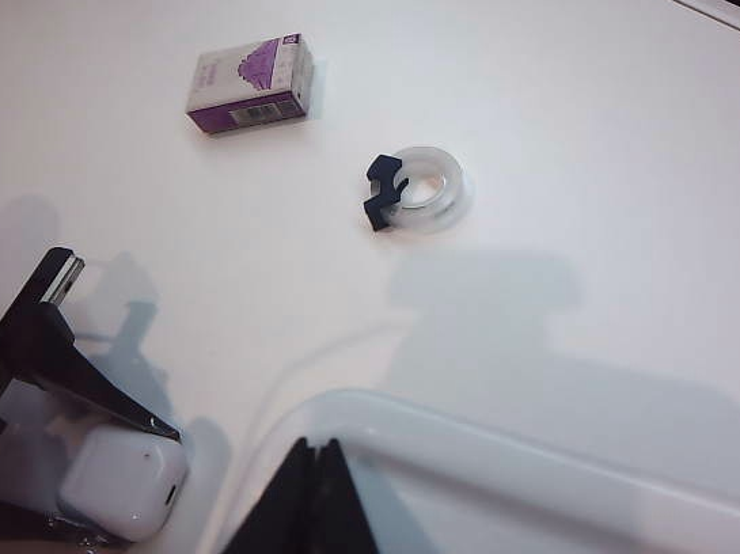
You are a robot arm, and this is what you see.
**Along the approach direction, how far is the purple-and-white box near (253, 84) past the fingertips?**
approximately 12.4 inches

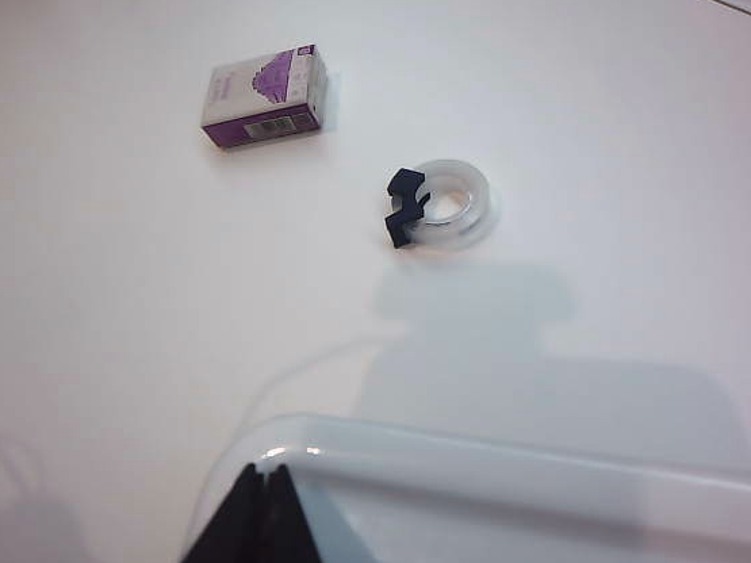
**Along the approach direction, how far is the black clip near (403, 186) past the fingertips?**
approximately 9.0 inches

